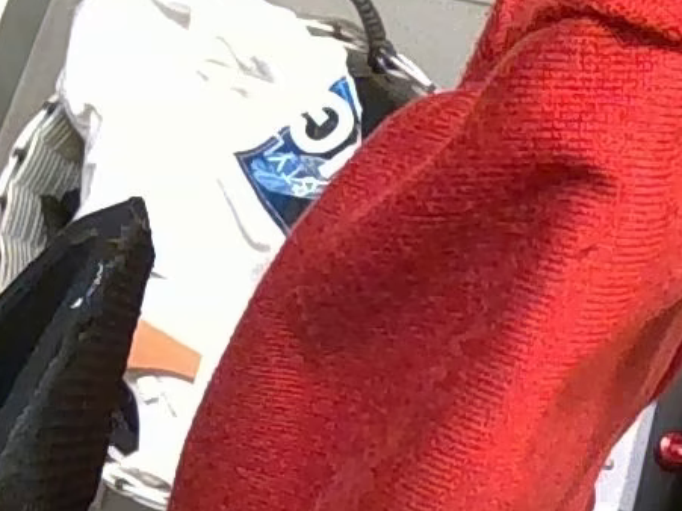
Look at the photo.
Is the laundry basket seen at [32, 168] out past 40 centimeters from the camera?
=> yep
